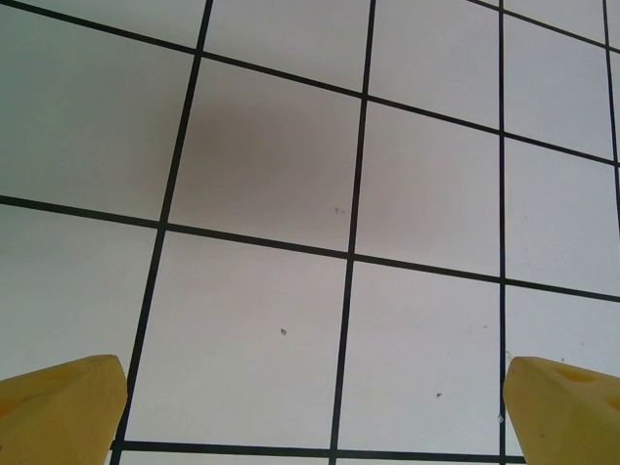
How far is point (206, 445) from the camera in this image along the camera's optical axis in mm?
176

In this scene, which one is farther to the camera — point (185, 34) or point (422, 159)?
point (422, 159)

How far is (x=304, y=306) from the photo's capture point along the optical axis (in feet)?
0.66

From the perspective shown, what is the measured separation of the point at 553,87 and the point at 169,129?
10.57 inches

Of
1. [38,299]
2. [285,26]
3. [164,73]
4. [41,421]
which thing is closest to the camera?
[41,421]

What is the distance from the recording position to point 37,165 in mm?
181

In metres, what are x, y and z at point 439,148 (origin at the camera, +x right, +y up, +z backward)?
(0.082, 0.053, -0.243)

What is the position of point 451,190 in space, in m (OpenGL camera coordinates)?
(0.087, 0.026, -0.239)

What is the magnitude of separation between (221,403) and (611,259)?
0.882 ft

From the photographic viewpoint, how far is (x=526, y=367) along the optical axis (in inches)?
3.39

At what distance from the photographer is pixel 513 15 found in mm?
285

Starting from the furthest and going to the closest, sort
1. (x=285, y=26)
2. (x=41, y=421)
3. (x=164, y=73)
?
(x=285, y=26)
(x=164, y=73)
(x=41, y=421)

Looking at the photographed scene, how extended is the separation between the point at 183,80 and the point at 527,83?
23.5cm

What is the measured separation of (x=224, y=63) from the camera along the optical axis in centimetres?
21.7

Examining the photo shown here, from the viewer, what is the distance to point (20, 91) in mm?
186

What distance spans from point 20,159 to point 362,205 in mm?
172

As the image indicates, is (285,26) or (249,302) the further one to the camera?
(285,26)

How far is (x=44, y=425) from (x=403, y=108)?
0.765 feet

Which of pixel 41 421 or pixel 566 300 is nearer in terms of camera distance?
pixel 41 421

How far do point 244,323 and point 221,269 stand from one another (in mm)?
30

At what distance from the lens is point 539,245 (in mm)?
249

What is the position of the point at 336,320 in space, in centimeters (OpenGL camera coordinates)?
(1.4, -4.7, -20.4)

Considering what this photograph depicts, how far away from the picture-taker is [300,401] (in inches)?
7.49
